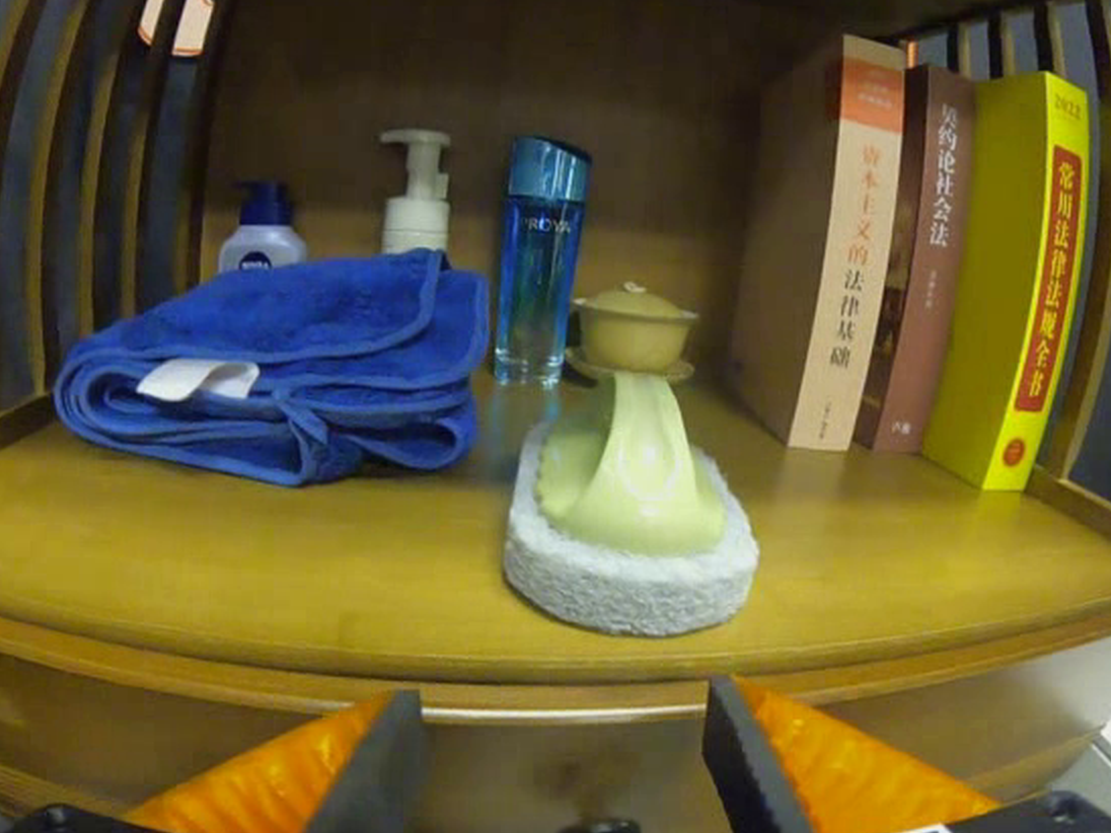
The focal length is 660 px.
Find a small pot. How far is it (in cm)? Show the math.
Location: (637, 323)
Opposite edges: (576, 307), (682, 353)
Size in pixels = √((682 - 576)² + (353 - 307)²) = 116 px
Real size ≈ 7.7 cm
Depth = focal length × real size / size in pixels = 660 × 7.7 / 116 = 43.8 cm
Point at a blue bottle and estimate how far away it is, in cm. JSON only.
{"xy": [546, 165], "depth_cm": 38.6}
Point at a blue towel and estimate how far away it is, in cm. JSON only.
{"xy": [357, 333], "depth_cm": 26.6}
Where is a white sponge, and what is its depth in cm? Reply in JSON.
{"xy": [619, 590], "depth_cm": 17.0}
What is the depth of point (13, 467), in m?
0.218
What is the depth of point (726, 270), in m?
0.489
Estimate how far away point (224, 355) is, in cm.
24.7
